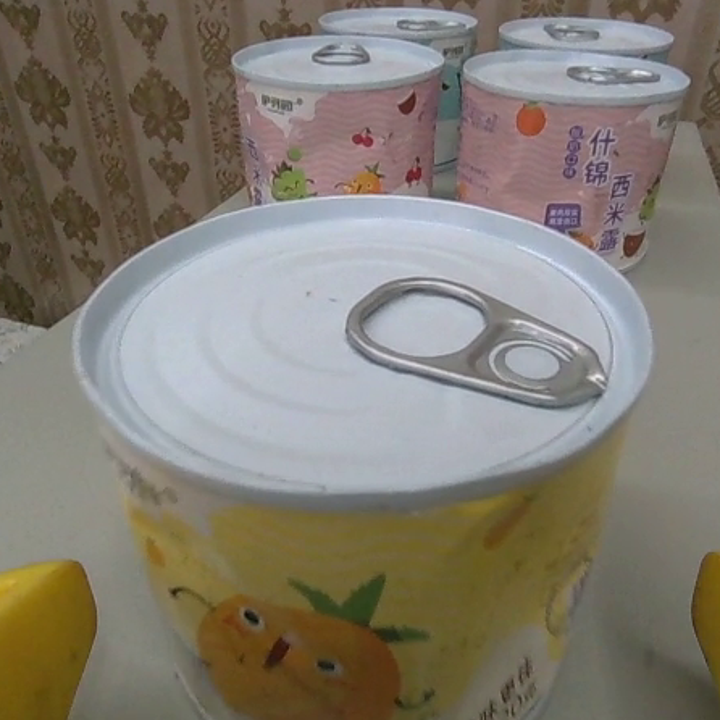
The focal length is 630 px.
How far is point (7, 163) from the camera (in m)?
0.714
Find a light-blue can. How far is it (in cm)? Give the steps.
Pixel: (593, 34)
Endpoints: (499, 29), (671, 43)
Apparent span = sqrt((671 - 499)**2 + (43 - 29)**2) = 173 px
Actual span ~ 7.2 cm
Distance = focal length * actual span / apparent span = 630 * 7.2 / 173 = 26.2 cm
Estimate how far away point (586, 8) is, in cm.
45.5
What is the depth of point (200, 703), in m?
0.095
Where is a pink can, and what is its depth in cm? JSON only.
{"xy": [567, 131], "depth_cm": 18.9}
